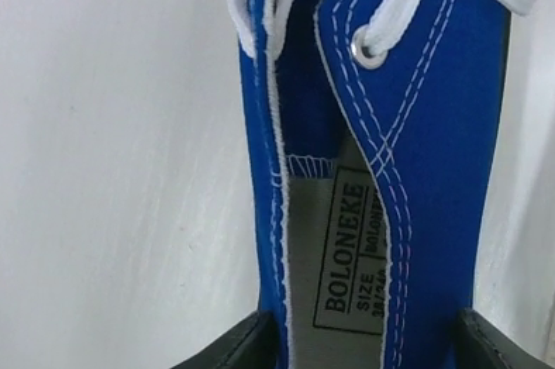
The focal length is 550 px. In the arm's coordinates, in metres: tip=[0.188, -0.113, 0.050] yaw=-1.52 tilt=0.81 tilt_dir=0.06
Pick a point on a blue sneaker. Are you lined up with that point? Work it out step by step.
Blue sneaker: pixel (372, 17)
Going straight down, the gripper lands at: (362, 325)
Gap right in the image ≈ 0.003 m
Gap up in the image ≈ 0.073 m
Image right, in the arm's axes = (cos(yaw), sin(yaw)) = (cos(-1.52), sin(-1.52)) = (0.051, -0.999)
Image up, in the arm's axes = (-sin(yaw), cos(yaw)) = (0.999, 0.051)
Move = gap right * image right + gap up * image up = 0.003 * (0.051, -0.999) + 0.073 * (0.999, 0.051) = (0.073, 0.001) m
Goal = tip + move = (0.188, -0.113) + (0.073, 0.001) = (0.261, -0.112) m
Length of the move = sqrt(0.073^2 + 0.001^2) = 0.073 m
Lined up (within 0.02 m)? 0.073 >= 0.02, so no
